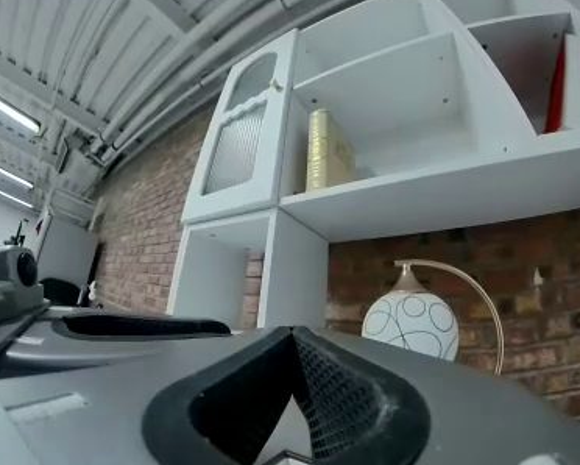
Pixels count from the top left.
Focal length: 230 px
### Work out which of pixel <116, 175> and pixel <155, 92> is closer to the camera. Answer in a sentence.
Between pixel <116, 175> and pixel <155, 92>, the one that comes first in depth is pixel <155, 92>.

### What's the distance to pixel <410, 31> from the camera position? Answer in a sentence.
The camera sees pixel <410, 31> at a depth of 1.7 feet.

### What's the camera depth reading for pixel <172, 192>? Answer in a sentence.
The image puts pixel <172, 192> at a depth of 4.6 feet.

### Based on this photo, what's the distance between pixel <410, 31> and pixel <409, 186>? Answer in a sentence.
In the real scene, pixel <410, 31> and pixel <409, 186> are separated by 2.1 feet, point to point.

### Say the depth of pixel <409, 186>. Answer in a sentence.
Seen from the camera, pixel <409, 186> lies at a depth of 1.0 feet.

